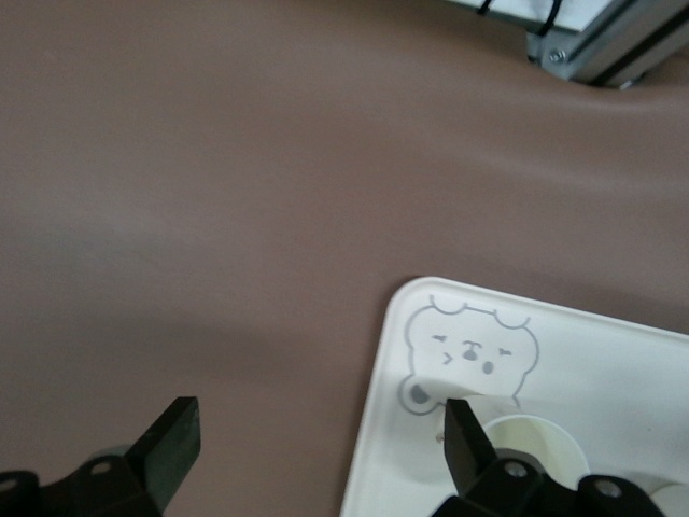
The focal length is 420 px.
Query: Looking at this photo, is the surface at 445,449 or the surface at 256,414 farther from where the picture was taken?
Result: the surface at 256,414
